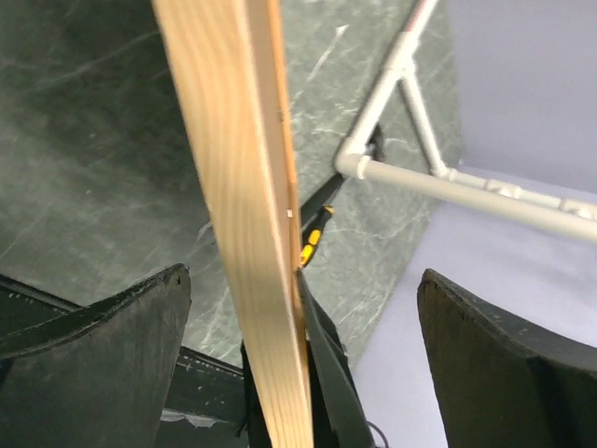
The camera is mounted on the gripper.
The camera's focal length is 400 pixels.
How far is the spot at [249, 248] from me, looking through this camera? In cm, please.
roughly 14.4 cm
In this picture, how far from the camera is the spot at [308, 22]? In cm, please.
roughly 45.7 cm
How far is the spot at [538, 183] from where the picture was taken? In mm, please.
roughly 977 mm
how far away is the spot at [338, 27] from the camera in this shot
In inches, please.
roughly 19.7 in
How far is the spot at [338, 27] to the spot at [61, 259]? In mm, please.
roughly 401 mm
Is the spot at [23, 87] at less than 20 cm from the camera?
no
